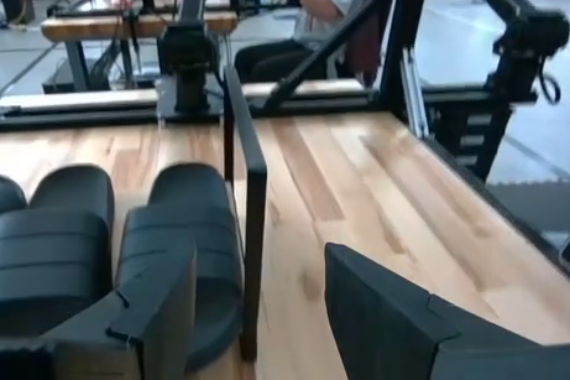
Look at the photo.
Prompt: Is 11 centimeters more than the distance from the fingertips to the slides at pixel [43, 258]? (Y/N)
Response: N.

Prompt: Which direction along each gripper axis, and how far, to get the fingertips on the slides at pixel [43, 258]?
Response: 14.4 centimeters left, then 8.6 centimeters down, then 15.6 centimeters forward.

